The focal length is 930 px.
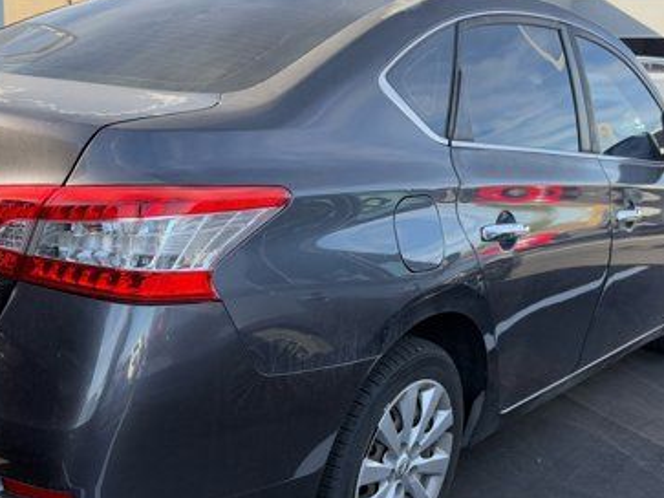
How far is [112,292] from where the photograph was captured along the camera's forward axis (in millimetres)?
1842

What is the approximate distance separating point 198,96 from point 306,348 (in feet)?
2.21

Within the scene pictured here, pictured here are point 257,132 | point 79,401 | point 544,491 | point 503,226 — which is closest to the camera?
point 79,401

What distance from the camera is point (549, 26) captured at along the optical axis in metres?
3.57

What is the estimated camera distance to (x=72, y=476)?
184cm

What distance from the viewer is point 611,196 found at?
3669 mm

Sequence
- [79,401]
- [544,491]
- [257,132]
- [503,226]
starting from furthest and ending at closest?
[544,491] → [503,226] → [257,132] → [79,401]

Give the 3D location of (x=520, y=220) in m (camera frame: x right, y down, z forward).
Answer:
(0.59, -0.09, 3.01)

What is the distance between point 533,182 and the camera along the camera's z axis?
311 cm

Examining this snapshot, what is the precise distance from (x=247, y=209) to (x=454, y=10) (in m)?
1.26

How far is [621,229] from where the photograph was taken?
12.3 ft

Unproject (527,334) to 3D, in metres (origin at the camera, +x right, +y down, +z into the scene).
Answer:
(0.65, 0.29, 3.19)

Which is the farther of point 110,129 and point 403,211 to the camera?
point 403,211

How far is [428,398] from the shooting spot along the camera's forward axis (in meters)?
2.75

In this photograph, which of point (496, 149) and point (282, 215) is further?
point (496, 149)

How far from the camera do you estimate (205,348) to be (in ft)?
6.38

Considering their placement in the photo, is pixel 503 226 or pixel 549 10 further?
pixel 549 10

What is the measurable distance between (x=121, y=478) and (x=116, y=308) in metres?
0.36

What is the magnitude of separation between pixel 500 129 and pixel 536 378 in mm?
910

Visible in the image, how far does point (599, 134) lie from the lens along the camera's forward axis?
3.75 m

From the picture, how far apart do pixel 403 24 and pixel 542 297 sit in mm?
1056

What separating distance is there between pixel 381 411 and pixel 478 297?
51cm

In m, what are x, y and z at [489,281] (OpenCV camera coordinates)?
(0.47, 0.10, 2.85)
